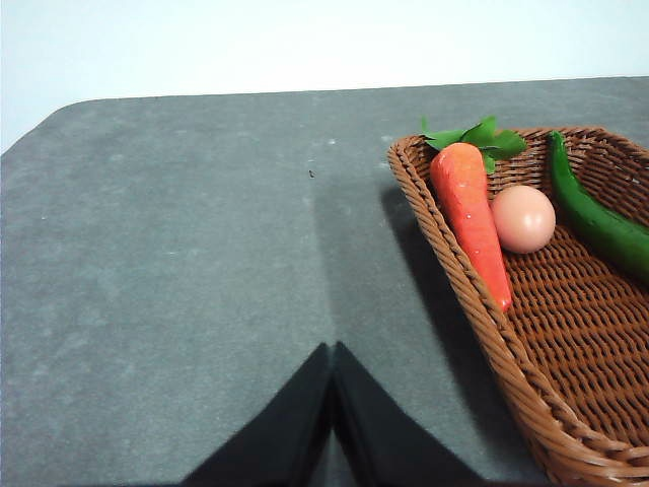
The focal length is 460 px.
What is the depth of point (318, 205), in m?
0.424
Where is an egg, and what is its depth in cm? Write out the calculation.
Pixel: (524, 217)
Endpoints: (516, 186), (533, 251)
Apparent size = sqrt((533 - 516)^2 + (251 - 186)^2) = 67 px
Real size: about 4.9 cm
Distance from the camera = focal length * real size / apparent size = 460 * 4.9 / 67 = 33.6 cm
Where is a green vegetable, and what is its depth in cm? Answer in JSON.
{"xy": [598, 217], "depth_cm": 33.2}
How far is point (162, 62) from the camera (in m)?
0.673
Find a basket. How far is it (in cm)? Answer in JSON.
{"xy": [477, 305], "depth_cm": 21.6}
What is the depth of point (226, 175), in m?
0.478
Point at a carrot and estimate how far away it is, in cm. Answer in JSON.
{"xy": [472, 217], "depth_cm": 31.3}
